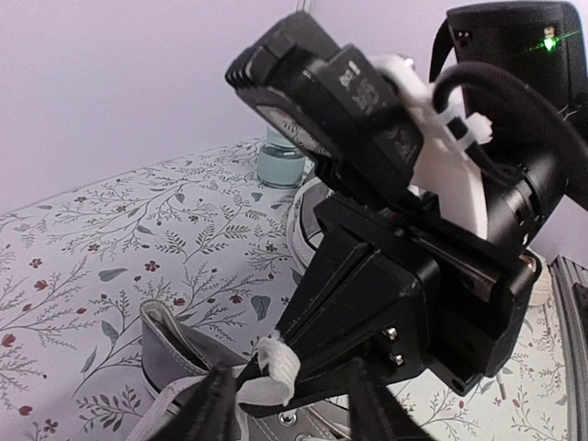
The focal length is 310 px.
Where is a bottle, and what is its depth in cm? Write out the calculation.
Position in the image: (280, 161)
Endpoints: (259, 153), (303, 167)
Size in pixels = √((303 − 259)² + (167 − 153)²) = 46 px
Physical size ≈ 7.7 cm
Depth = focal length × physical size / size in pixels = 310 × 7.7 / 46 = 51.9 cm
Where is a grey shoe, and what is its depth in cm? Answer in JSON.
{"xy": [178, 353], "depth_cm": 16.8}
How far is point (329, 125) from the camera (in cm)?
6.4
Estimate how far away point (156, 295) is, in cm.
27.9
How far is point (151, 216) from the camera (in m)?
0.388
